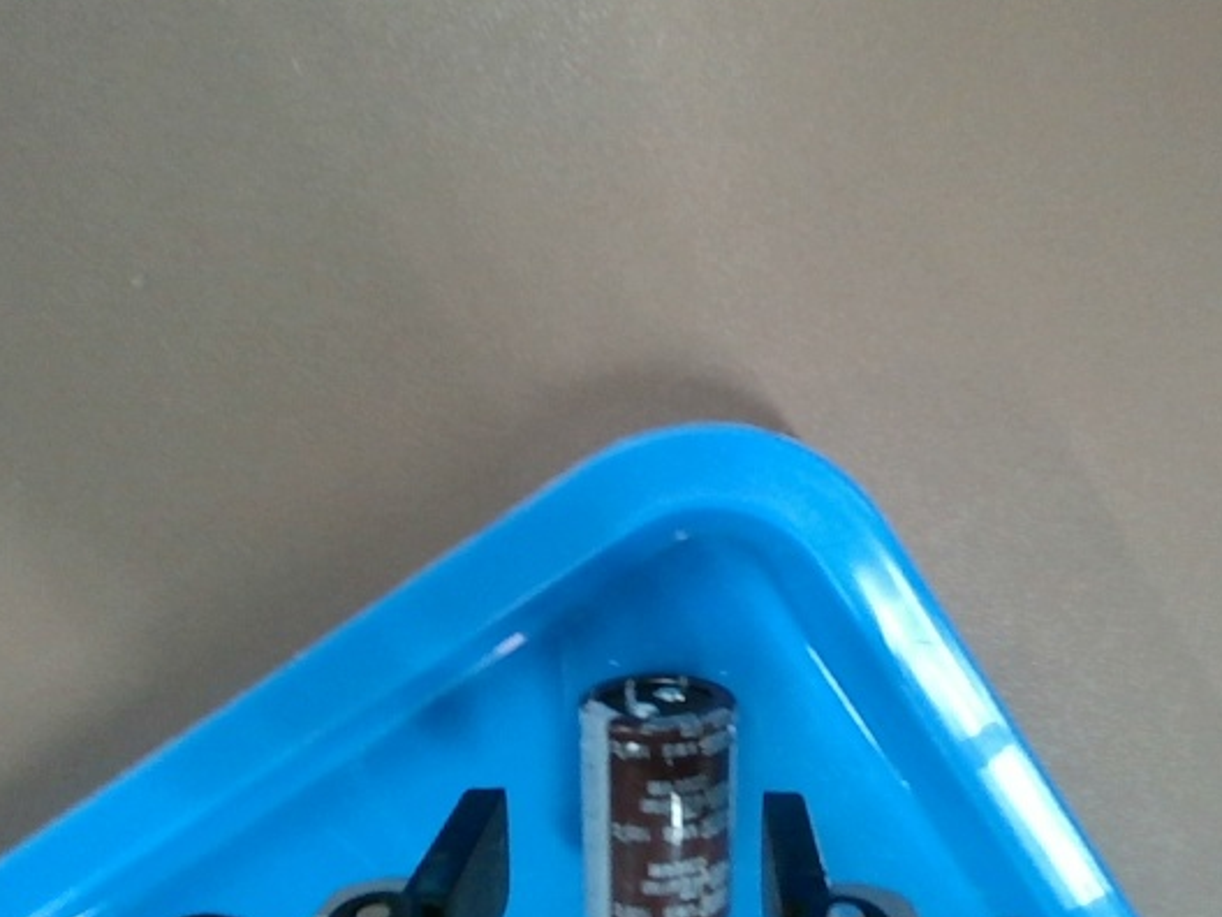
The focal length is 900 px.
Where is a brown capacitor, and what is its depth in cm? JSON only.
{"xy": [663, 811], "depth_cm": 16.1}
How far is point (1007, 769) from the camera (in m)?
0.16
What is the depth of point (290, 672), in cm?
15.4
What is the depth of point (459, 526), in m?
0.18
